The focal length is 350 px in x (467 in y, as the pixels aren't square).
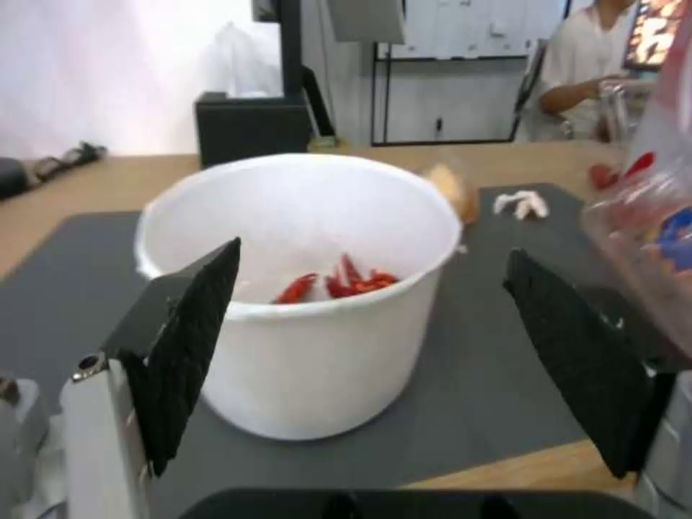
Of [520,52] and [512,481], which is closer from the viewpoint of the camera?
[512,481]

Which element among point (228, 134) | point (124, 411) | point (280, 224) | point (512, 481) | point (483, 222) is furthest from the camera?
point (228, 134)

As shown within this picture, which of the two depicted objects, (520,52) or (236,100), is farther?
(520,52)

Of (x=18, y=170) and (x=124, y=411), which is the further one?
(x=18, y=170)

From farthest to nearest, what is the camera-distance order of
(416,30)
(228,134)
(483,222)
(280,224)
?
(416,30) > (228,134) > (483,222) > (280,224)

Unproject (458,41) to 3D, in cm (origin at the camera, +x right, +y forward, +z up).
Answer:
(88.5, 273.0, 129.3)

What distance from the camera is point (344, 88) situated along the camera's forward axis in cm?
278.3

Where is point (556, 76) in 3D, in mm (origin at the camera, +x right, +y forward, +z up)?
(1116, 1834, 731)

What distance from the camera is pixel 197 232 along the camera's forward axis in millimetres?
299

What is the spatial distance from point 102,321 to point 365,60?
9.002 ft

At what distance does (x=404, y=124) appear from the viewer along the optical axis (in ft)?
9.914

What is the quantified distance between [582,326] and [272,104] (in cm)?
61.4

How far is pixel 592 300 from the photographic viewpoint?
0.089 meters

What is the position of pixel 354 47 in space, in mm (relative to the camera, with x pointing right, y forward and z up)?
(70, 2694, 1235)

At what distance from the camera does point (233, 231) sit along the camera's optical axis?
33.4 centimetres

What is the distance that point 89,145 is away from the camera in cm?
67.4

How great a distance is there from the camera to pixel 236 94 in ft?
2.143

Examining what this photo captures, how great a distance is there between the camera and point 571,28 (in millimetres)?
1814

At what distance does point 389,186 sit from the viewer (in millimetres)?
323

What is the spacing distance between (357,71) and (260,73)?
7.539 ft

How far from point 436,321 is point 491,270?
11.3cm

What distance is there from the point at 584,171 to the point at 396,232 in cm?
59.8

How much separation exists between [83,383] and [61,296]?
35.7 cm
